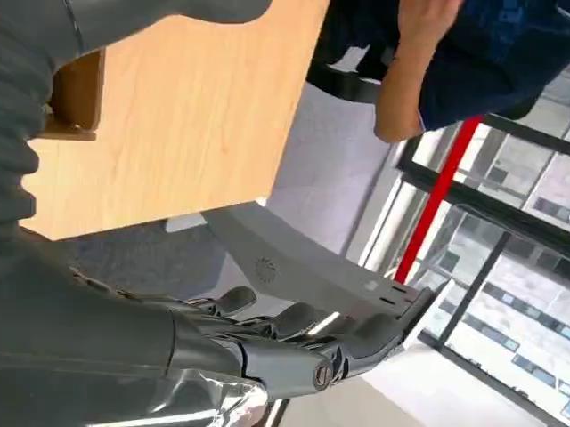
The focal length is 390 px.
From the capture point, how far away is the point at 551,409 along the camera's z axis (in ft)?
10.720

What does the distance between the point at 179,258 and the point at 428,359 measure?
8.876 feet

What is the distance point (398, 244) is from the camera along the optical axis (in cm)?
418.8

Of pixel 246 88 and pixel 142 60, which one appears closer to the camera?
pixel 142 60

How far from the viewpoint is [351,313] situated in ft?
3.820

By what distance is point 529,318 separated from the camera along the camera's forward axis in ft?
11.032

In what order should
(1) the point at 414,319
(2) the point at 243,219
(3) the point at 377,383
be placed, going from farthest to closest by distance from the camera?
1. (3) the point at 377,383
2. (2) the point at 243,219
3. (1) the point at 414,319

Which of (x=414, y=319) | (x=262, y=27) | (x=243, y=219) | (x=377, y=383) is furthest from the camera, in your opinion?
(x=377, y=383)

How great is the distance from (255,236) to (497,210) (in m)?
2.425

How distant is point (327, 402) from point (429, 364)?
3.276 feet

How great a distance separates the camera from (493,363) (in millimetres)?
3508

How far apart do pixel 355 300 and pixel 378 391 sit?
6.947 ft

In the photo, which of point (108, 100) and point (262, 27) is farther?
point (262, 27)

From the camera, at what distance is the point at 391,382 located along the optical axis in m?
3.038

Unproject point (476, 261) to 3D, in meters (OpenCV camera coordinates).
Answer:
(1.804, 0.457, 3.554)

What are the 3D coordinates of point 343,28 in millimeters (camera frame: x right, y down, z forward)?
(141, -443, 919)

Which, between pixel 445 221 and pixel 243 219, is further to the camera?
pixel 445 221

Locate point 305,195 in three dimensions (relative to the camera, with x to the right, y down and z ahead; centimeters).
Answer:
(13.5, -11.5, 243.9)

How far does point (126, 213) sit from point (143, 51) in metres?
0.181

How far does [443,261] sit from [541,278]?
2.744ft

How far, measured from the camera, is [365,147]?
9.237 ft

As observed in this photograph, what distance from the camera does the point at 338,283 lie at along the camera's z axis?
1193 millimetres

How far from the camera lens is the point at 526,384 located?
11.034ft
